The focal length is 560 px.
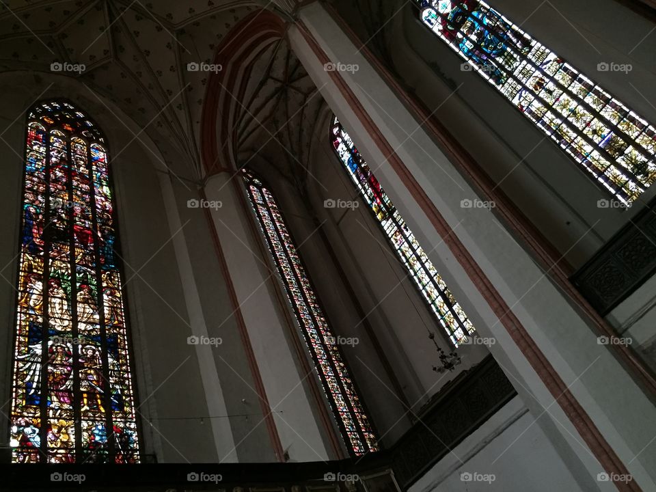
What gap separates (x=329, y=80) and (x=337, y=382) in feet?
19.3

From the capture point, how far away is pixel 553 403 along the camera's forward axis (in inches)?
213

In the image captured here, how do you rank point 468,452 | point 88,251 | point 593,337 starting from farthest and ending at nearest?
point 88,251 > point 468,452 > point 593,337

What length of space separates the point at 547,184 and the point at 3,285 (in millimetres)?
8967

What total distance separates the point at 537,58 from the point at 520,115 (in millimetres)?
1005

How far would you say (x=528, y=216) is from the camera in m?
9.39

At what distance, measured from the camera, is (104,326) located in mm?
9477

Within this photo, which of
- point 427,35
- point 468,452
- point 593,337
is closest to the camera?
point 593,337

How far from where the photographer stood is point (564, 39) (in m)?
8.87

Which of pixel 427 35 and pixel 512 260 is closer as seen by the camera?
pixel 512 260

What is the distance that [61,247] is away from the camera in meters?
10.2

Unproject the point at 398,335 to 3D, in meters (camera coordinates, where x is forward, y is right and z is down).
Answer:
(12.09, 1.51, 1.94)

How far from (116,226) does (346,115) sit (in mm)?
5589

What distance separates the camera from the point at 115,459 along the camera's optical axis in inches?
311

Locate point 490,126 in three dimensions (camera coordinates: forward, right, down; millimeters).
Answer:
(10500, 3050, -2232)

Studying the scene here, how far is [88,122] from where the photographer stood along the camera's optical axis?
13.1 meters

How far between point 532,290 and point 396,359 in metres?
6.47

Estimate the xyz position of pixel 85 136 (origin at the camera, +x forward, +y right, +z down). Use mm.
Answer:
(12719, -5507, -2486)

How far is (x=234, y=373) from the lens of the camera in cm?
973

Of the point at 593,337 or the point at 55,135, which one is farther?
the point at 55,135

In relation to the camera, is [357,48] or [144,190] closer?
[357,48]

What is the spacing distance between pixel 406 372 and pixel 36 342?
6.93 metres

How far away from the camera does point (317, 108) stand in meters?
15.4
